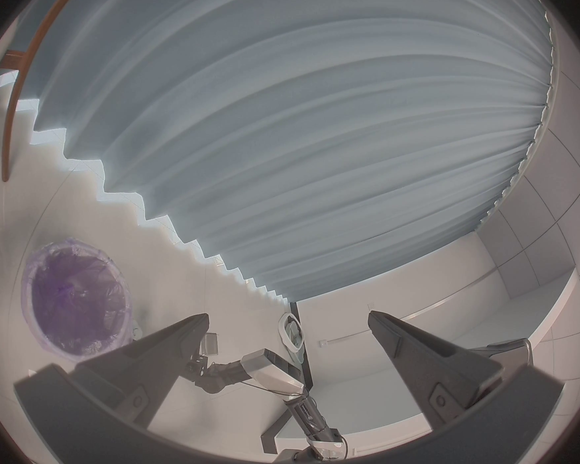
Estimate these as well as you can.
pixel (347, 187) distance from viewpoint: 69.6 cm
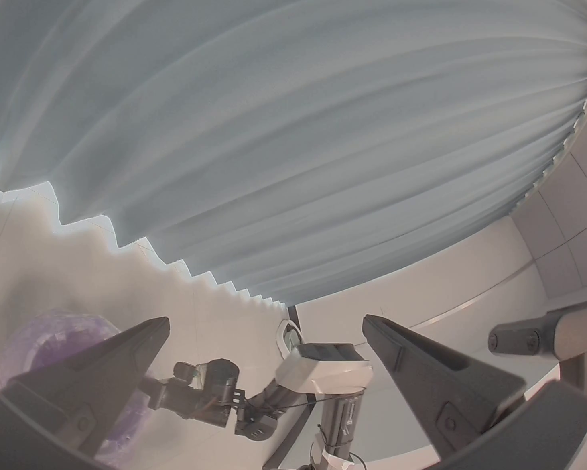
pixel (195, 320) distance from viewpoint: 84.9 cm
